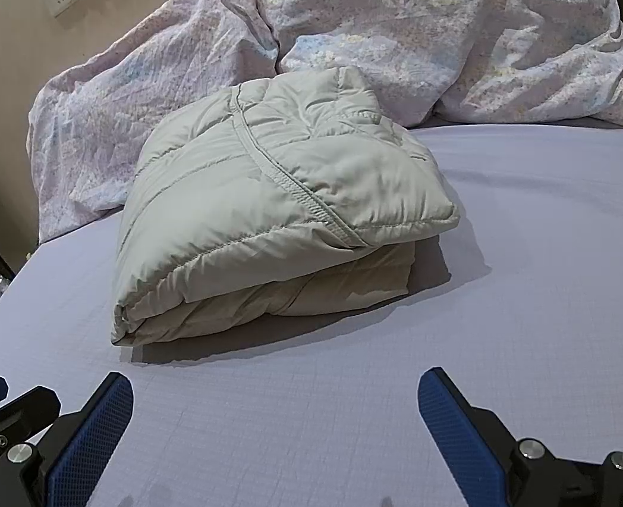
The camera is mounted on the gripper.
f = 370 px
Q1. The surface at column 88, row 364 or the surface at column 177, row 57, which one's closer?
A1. the surface at column 88, row 364

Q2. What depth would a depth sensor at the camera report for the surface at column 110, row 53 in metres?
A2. 0.507 m

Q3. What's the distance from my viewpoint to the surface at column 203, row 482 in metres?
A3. 0.197 m

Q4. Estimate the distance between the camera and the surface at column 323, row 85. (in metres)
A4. 0.351 m

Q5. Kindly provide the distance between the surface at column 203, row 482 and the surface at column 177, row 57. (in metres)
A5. 0.573 m

